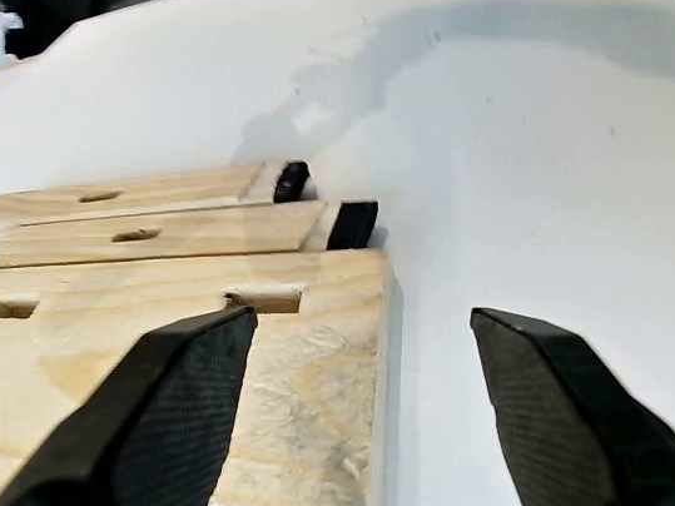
Determine whether pixel x=326, y=273 or pixel x=351, y=333 is closer to the camera. Format: JSON
=> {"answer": "pixel x=351, y=333"}
Can you estimate how far pixel x=164, y=304 is from pixel x=304, y=459 (millimeters)? Format: JSON
=> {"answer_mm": 95}
Quick sanity check: pixel x=248, y=327 more than 200 millimetres out from the camera? Format: JSON
=> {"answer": false}
Could you tell me how far apart pixel x=69, y=259 and pixel x=248, y=327 really are (millimeters)? Format: JSON
=> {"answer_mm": 166}
Estimate how far from the lens pixel x=69, y=259 is. Measure in millimeters. Format: JSON
=> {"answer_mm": 210}
Check: pixel x=164, y=304 nearer than 300 millimetres to camera? Format: JSON
=> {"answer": true}
Which of pixel x=304, y=459 or pixel x=462, y=164 is the shorter distance from the camera? Format: JSON
=> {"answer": "pixel x=304, y=459"}
In three-dimensional space, how far apart are pixel x=326, y=273 and pixel x=462, y=164 (millimeters)? Format: JSON
=> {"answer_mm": 109}
